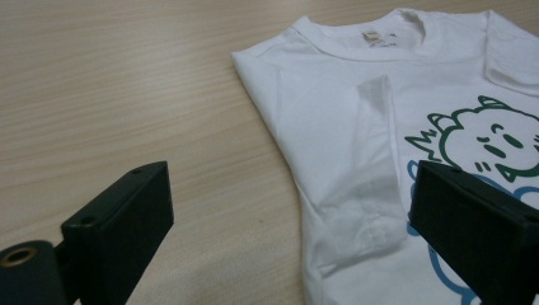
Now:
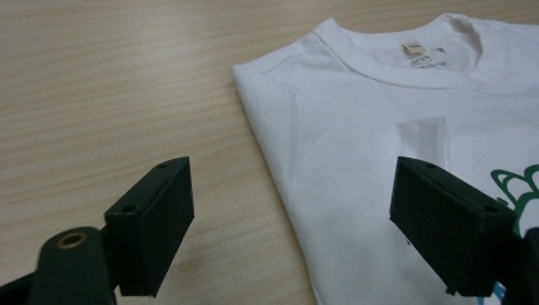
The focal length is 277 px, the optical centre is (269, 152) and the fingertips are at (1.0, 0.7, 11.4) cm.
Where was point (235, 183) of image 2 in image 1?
[238, 129]
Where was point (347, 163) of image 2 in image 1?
[319, 111]
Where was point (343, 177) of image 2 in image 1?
[317, 119]
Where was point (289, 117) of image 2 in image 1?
[275, 84]
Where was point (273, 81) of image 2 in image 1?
[263, 62]
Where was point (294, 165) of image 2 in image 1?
[280, 113]
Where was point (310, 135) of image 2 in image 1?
[291, 94]
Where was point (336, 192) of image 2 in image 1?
[311, 128]
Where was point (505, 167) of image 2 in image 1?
[437, 111]
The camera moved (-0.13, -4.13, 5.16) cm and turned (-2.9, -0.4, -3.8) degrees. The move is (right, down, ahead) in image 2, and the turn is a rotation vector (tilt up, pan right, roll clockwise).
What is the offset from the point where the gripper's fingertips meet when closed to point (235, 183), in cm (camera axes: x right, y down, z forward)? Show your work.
In image 1: (238, 129)
Lens distortion: small
Without the rotation = (238, 129) rotated by (2.9, 0.4, 3.8) degrees = (242, 113)
Parallax in y = 113 − 183 = -70 px
Pixels from centre = 113 − 152 = -39 px
Depth = (focal length × move down − pixels from centre × move ahead) ÷ parallax = (277 × (-4.13) − (-39) × 5.16) ÷ (-70) = (-1144.01 − (-201.24)) ÷ (-70) = -942.77 ÷ (-70) = 13.5 cm
Right of the camera = (x − centre x) × depth ÷ focal length = (235 − 269) × 13.5 ÷ 277 = -1.7 cm
Down from the camera = (y − centre y) × depth ÷ focal length = (183 − 152) × 13.5 ÷ 277 = 1.5 cm
From the fingertips = (right, down, depth) − fingertips = (-1.7, 1.5, 13.5) − (1.0, 0.7, 11.4) = (-2.7, 0.8, 2.1) cm
Between the fingers? no
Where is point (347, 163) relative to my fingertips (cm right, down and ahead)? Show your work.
In image 1: (319, 111)
Lens distortion: small
Without the rotation = (319, 111) rotated by (2.9, 0.4, 3.8) degrees = (325, 100)
Parallax in y = 100 − 163 = -63 px
Pixels from centre = 100 − 152 = -52 px
Depth = (focal length × move down − pixels from centre × move ahead) ÷ parallax = (277 × (-4.13) − (-52) × 5.16) ÷ (-63) = (-1144.01 − (-268.32)) ÷ (-63) = -875.69 ÷ (-63) = 13.9 cm
Right of the camera = (x − centre x) × depth ÷ focal length = (347 − 269) × 13.9 ÷ 277 = 3.9 cm
Down from the camera = (y − centre y) × depth ÷ focal length = (163 − 152) × 13.9 ÷ 277 = 0.6 cm
From the fingertips = (right, down, depth) − fingertips = (3.9, 0.6, 13.9) − (1.0, 0.7, 11.4) = (2.9, -0.1, 2.5) cm
Between the fingers? no
